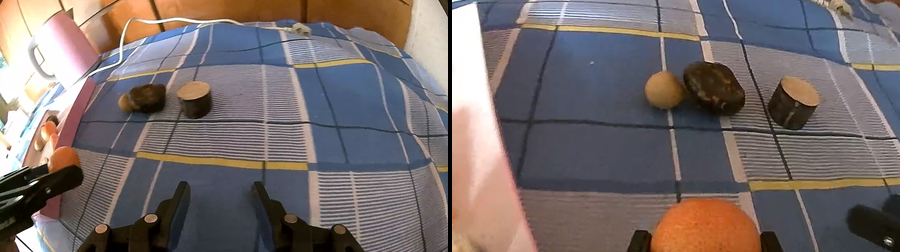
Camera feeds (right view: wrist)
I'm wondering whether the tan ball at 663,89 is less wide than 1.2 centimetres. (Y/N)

N

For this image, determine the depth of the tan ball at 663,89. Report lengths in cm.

Approx. 20.4 centimetres

